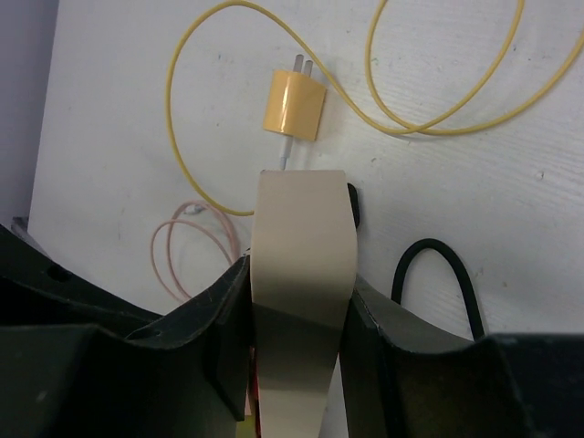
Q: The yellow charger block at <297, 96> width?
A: About 40 millimetres, judging by the image.
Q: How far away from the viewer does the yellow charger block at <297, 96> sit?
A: It's roughly 253 millimetres from the lens.
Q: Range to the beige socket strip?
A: Around 98 millimetres.
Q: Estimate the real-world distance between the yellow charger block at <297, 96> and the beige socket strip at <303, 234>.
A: That's roughly 181 millimetres.
